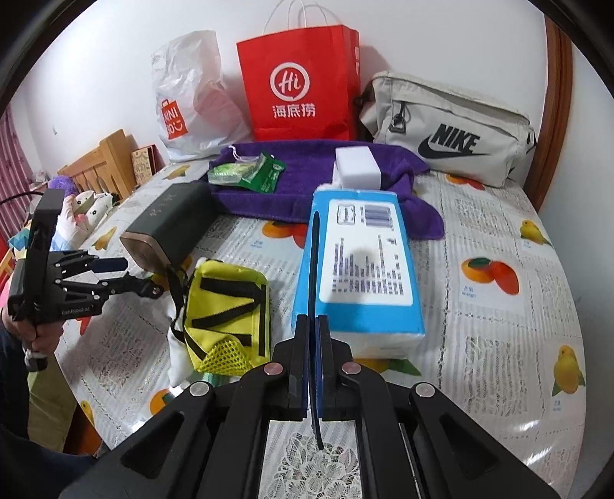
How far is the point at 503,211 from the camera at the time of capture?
0.990ft

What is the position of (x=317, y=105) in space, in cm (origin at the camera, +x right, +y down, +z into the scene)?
(1.1, -30.4, 39.1)

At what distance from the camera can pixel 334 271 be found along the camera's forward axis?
16.9cm

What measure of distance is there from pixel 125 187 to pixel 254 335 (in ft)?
3.473

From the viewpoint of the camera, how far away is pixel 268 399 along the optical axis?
0.068m

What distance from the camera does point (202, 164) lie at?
0.486m

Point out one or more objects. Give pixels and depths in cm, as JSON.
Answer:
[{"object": "beige Nike pouch", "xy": [449, 131], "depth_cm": 32.1}, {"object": "fruit-print tablecloth", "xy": [499, 326], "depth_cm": 17.7}, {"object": "white plastic bag", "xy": [192, 100], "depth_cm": 36.4}, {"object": "purple towel", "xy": [307, 180], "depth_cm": 36.7}, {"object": "yellow mini backpack", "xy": [226, 307], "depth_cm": 19.4}, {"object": "red paper bag", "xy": [303, 85], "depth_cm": 36.5}]

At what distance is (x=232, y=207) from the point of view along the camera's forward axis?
30.5cm

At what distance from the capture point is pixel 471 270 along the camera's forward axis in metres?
0.227

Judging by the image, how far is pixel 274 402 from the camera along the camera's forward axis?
0.221 ft

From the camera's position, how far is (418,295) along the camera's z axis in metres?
0.153

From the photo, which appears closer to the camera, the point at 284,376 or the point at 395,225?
the point at 284,376

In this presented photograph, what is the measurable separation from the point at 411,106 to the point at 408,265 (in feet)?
1.125

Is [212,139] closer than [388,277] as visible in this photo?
No

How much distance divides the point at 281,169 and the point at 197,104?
0.254 meters

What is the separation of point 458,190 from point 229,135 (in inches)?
19.53

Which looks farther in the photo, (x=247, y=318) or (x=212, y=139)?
(x=212, y=139)

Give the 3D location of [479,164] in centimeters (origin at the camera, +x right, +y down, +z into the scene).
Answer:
(31.4, -18.2, 33.2)
